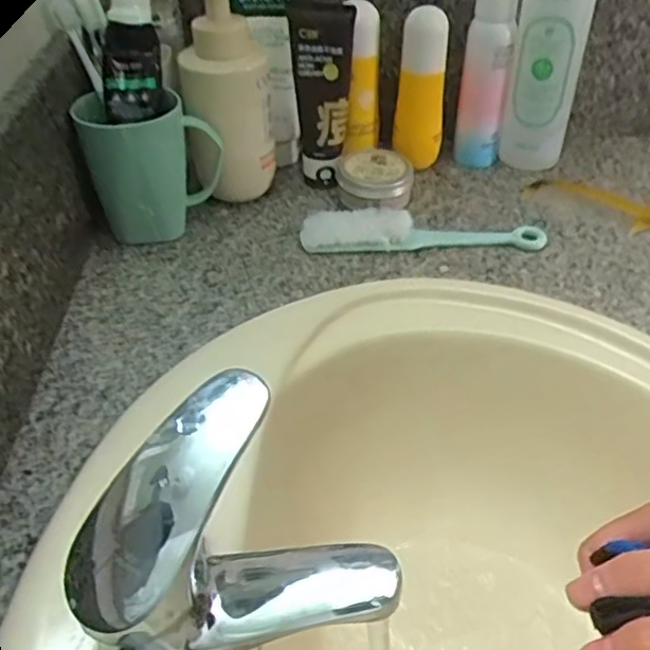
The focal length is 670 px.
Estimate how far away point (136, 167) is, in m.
0.52
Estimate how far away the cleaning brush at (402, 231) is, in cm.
57.7
